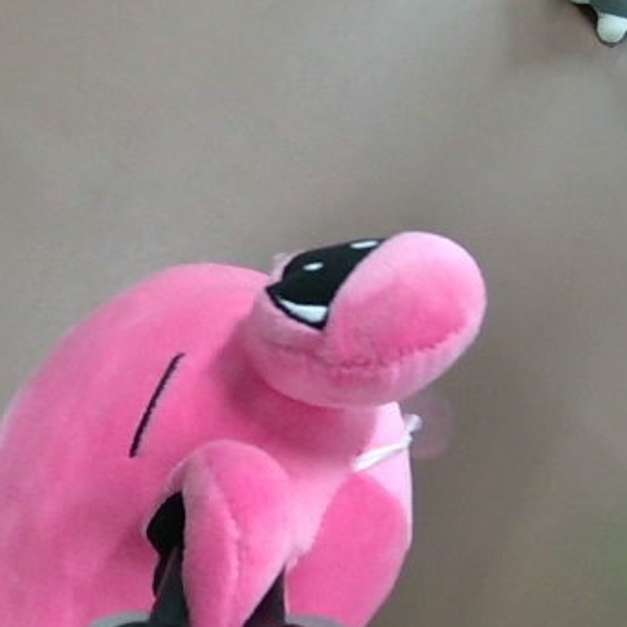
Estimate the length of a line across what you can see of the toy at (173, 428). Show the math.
True size ≈ 11.6 cm
Edges: (40, 365), (409, 541)
Size in pixels = sqrt((409 - 40)^2 + (541 - 365)^2) = 409 px
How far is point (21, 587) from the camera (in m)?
0.175
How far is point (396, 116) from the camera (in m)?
0.793
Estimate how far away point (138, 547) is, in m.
0.169
